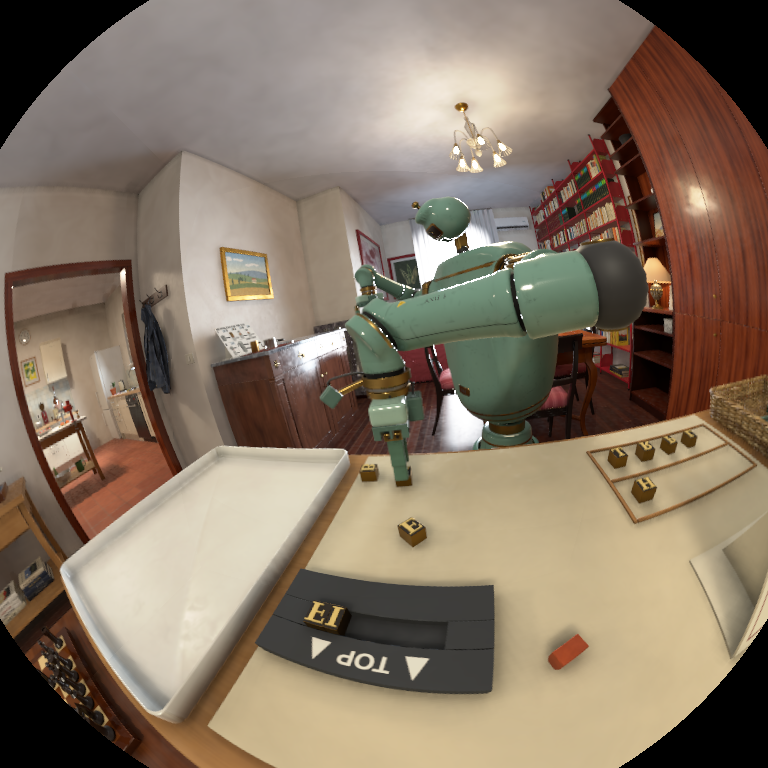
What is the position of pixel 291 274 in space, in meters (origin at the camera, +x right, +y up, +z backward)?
(-1.152, 1.364, -3.059)

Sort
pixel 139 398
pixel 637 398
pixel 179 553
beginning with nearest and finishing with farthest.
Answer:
pixel 179 553
pixel 637 398
pixel 139 398

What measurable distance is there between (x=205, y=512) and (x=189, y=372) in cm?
187.6

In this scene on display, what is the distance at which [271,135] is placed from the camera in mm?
1554

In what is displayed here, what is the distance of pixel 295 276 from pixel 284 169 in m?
1.383

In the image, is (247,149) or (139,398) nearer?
(247,149)

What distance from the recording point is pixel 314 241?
10.697ft

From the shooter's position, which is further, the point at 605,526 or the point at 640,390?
the point at 640,390

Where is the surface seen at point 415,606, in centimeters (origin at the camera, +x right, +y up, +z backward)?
(2.9, -20.6, -19.1)

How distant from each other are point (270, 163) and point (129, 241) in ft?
5.397

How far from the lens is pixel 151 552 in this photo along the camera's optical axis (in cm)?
27.2

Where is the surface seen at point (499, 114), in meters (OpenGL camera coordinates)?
(1.111, 2.593, -1.505)

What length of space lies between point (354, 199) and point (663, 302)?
4.269m

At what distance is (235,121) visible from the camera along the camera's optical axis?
3.921 feet

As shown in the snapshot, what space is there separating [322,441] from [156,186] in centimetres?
294.1

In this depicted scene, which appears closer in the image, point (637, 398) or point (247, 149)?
point (247, 149)

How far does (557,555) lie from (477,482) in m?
0.181

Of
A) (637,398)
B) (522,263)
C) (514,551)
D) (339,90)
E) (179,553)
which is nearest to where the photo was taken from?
(522,263)

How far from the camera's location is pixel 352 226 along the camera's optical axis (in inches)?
132.79

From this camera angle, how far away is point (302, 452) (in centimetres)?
55.4

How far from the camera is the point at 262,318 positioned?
2517 mm

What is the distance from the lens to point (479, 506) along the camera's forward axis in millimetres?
334

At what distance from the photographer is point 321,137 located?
70.64 inches
